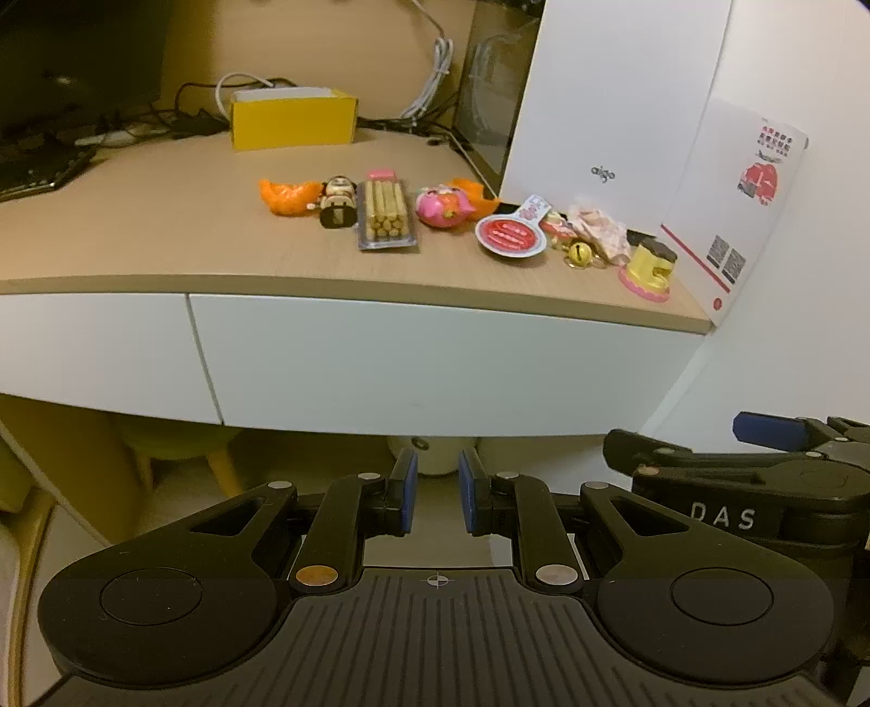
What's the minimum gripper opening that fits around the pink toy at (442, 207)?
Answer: 4.7 cm
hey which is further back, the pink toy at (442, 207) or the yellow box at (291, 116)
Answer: the yellow box
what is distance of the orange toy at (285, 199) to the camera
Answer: 30.2 cm
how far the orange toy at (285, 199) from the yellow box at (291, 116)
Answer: 25.8 cm
